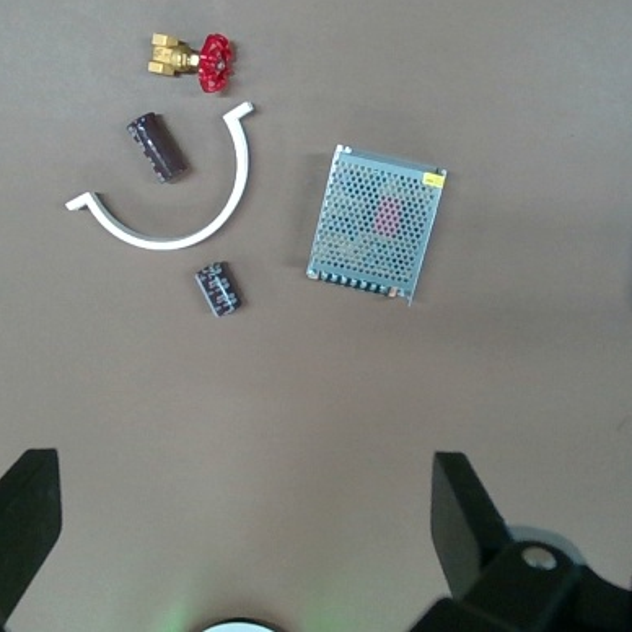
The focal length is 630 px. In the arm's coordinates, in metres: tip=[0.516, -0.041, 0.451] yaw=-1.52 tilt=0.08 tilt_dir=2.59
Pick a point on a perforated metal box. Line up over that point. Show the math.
Perforated metal box: pixel (380, 207)
Spot straight below the gripper: (295, 241)
Gap right in the picture ≈ 0.079 m
Gap up in the picture ≈ 0.035 m
Picture right, in the arm's axes = (cos(yaw), sin(yaw)) = (cos(-1.52), sin(-1.52)) = (0.051, -0.999)
Picture up, in the arm's axes = (-sin(yaw), cos(yaw)) = (0.999, 0.051)
Move = gap right · picture right + gap up · picture up = 0.079 · (0.051, -0.999) + 0.035 · (0.999, 0.051) = (0.039, -0.077) m
Goal = tip + move = (0.516, -0.041) + (0.039, -0.077) = (0.555, -0.118) m
Distance to move = √(0.039² + (-0.077)²) = 0.086 m
Lined up before the move (within 0.02 m)? 0.086 ≥ 0.02, so no
